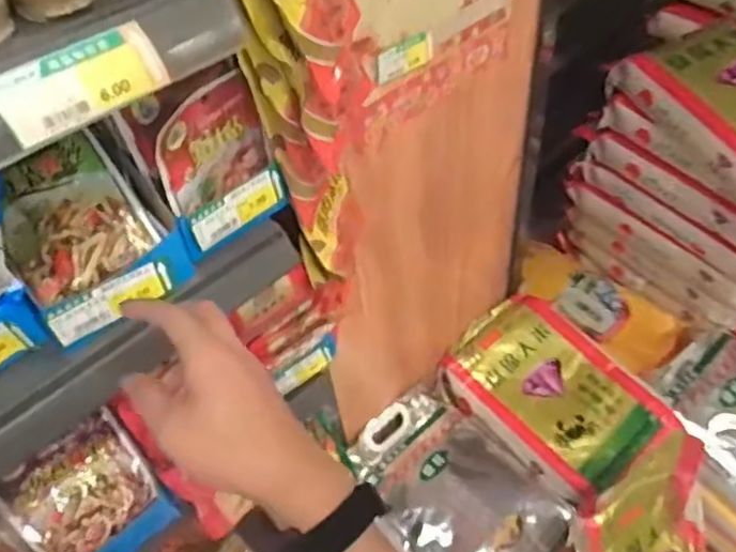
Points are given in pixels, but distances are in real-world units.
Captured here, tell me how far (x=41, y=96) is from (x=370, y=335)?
724 mm

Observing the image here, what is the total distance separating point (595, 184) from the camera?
4.635ft

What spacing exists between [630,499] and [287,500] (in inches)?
28.53

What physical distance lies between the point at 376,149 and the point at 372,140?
0.055ft

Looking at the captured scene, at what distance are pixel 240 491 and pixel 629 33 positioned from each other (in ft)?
7.075

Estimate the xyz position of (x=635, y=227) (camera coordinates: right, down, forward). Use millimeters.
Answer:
(594, -108, 1393)

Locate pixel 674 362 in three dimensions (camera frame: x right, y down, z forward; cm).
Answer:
(62.3, 17.5, 126.9)

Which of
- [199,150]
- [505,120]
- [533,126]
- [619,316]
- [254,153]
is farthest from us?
[619,316]

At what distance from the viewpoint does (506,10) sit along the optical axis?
81.8cm

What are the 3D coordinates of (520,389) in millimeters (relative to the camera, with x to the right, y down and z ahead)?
(285, 213, 1190)

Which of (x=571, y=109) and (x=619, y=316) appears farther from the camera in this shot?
(x=571, y=109)

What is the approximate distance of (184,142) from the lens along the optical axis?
503 mm

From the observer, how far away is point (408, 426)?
1196 millimetres

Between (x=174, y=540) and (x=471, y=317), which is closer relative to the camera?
(x=174, y=540)

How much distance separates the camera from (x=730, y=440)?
3.783ft

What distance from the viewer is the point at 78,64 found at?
1.223ft

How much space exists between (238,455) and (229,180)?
269mm

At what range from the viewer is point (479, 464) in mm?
1122

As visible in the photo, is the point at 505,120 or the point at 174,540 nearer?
the point at 174,540

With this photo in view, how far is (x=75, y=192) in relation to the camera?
20.14 inches

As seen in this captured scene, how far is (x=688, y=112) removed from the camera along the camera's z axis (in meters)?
1.108

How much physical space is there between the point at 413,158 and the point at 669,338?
2.671 ft

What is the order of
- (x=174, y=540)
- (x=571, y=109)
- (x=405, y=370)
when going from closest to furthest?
(x=174, y=540) → (x=405, y=370) → (x=571, y=109)
